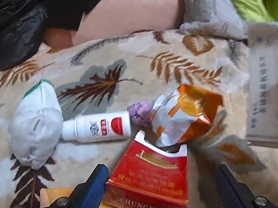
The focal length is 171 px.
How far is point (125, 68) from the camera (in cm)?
29.2
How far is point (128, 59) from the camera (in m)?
0.321
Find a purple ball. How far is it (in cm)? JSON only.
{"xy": [139, 111], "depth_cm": 19.1}
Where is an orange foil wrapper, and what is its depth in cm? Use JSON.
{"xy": [184, 115], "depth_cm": 14.7}
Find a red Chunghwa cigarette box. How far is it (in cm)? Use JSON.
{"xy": [151, 180], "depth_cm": 11.5}
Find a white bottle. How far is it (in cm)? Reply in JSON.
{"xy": [99, 126], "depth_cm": 16.6}
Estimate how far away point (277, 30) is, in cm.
11.7
